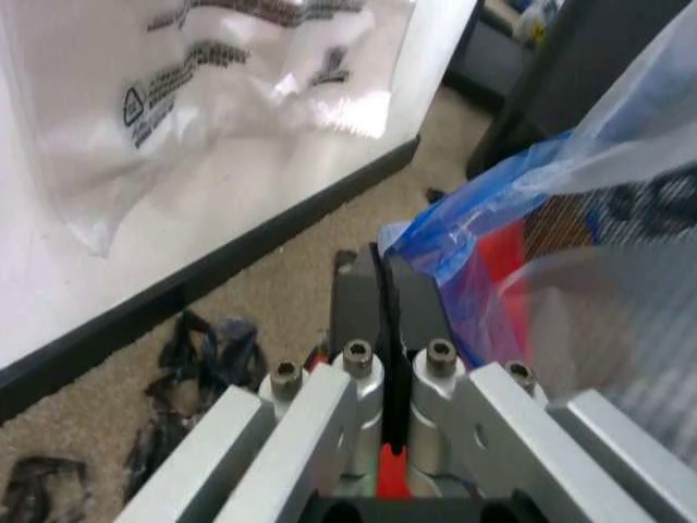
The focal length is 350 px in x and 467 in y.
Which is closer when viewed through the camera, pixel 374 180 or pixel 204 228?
pixel 204 228

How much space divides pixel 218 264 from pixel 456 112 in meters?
0.832

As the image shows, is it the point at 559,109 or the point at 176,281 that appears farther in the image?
the point at 559,109

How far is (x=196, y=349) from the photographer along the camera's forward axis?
0.403m

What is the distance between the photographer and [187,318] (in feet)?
1.366

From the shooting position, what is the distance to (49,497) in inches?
11.58

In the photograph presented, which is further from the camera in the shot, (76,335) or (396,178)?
(396,178)

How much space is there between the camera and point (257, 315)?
46.2cm

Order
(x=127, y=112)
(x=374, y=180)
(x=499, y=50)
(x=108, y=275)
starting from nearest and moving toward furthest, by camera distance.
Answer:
(x=127, y=112) → (x=108, y=275) → (x=374, y=180) → (x=499, y=50)

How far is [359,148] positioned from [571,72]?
1.492 feet

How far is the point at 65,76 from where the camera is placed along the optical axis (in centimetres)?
15.8

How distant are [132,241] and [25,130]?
170mm

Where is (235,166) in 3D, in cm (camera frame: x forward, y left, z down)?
(36.3, 11.6, -7.5)

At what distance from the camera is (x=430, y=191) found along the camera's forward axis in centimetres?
76.5

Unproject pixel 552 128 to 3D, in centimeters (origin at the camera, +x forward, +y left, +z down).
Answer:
(70.2, -40.4, -20.2)

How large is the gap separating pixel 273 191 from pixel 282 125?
0.403 ft

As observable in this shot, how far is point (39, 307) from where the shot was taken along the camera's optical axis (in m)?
0.274

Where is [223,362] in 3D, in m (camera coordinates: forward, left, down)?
(0.408, 0.145, 0.086)

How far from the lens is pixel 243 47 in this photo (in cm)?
26.1

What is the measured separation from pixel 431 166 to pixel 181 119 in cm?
65.5

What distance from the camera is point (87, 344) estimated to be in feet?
1.087

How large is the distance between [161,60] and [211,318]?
0.880 ft

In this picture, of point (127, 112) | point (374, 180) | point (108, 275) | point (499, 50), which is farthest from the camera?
point (499, 50)
